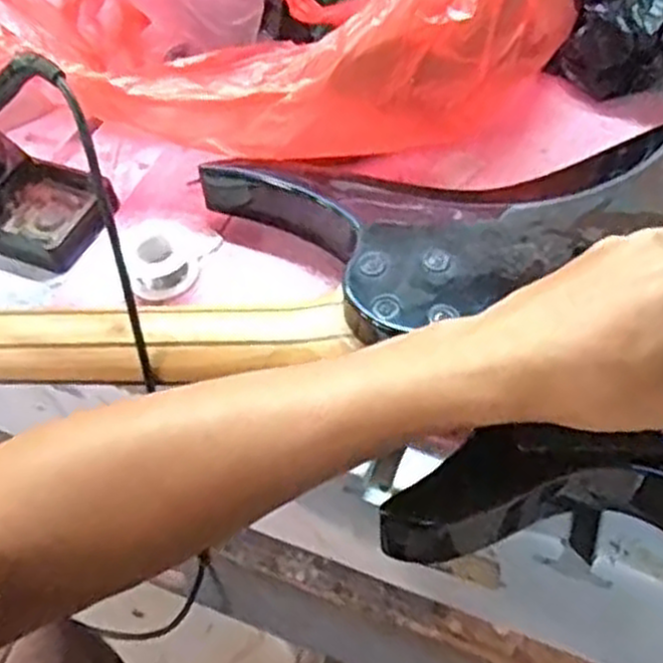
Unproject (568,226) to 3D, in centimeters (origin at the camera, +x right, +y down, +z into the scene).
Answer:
(13.3, -5.9, 44.9)

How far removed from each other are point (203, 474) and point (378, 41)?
0.270 metres

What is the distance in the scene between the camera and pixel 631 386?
327mm

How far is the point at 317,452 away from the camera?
0.336 metres

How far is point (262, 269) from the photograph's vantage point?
0.514 metres

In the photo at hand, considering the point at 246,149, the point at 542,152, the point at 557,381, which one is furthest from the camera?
the point at 542,152

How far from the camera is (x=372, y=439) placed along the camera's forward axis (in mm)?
335

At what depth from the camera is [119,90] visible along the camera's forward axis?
49.6 cm

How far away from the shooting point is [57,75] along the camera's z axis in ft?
1.273

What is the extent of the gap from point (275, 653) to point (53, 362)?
82.3 cm

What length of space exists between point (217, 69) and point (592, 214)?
0.820 ft

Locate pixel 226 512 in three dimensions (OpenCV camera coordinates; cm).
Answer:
(-4.4, 7.5, 34.7)

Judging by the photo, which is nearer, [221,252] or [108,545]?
[108,545]

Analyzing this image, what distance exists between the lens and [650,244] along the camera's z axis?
0.340 metres

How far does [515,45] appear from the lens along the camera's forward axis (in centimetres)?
48.4

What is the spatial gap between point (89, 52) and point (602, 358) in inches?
17.96

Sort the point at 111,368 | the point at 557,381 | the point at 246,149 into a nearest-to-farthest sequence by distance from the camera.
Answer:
the point at 557,381
the point at 111,368
the point at 246,149

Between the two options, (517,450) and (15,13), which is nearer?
(517,450)

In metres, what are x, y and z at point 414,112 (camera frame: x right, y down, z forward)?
(0.054, -0.143, 0.513)

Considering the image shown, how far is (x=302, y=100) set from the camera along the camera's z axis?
0.480 metres

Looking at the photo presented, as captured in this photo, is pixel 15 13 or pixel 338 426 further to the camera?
pixel 15 13

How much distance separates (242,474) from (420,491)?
8.1cm

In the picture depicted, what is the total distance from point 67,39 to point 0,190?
13.2cm
